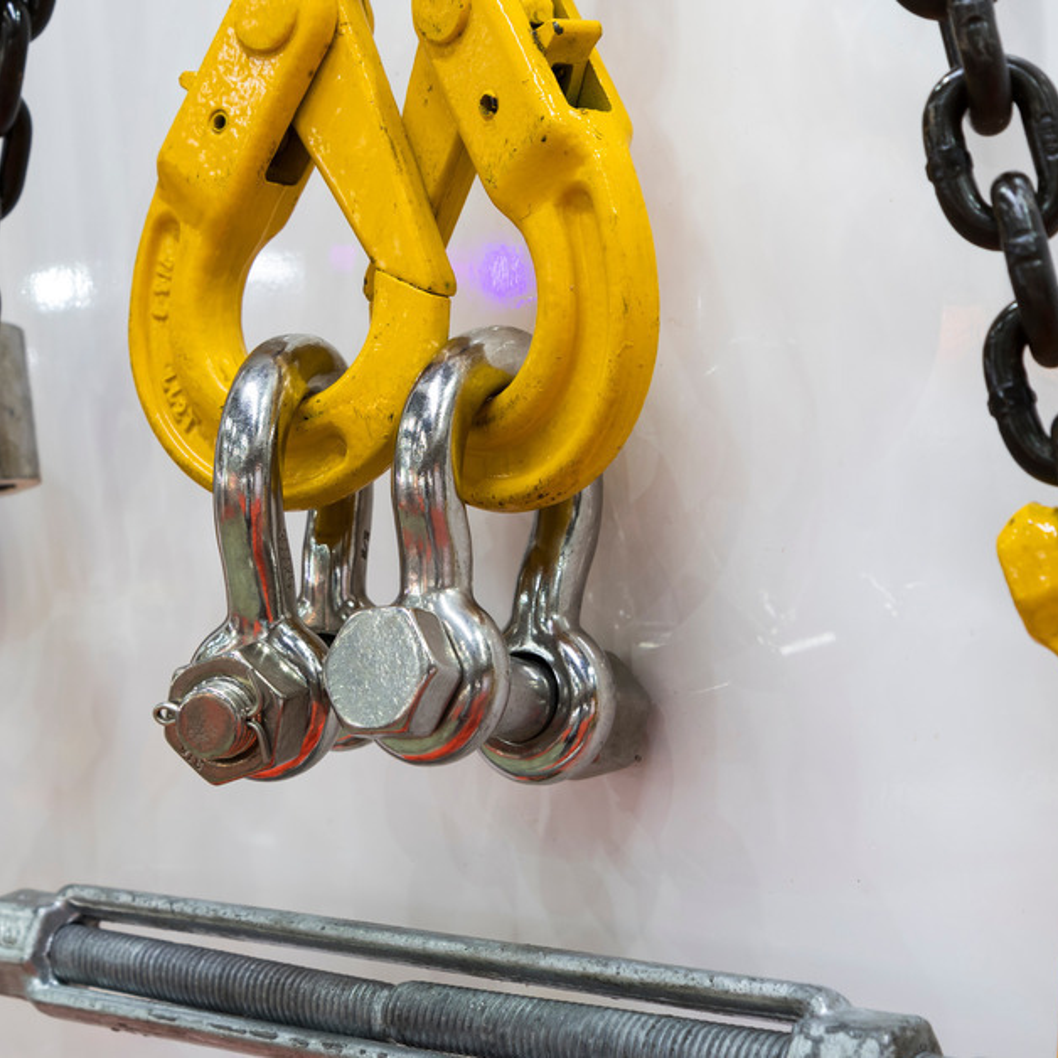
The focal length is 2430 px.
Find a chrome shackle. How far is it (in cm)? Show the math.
Pixel: (454, 644)
Edges: (433, 361), (514, 777)
Span in pixels = √((514 - 433)² + (777 - 361)²) = 424 px
Real span ≈ 11.4 cm
Distance from the camera = focal length · real span / span in pixels = 2430 · 11.4 / 424 = 65.3 cm
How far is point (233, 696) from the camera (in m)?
0.659
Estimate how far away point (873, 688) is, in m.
0.687
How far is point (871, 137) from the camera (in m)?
0.690
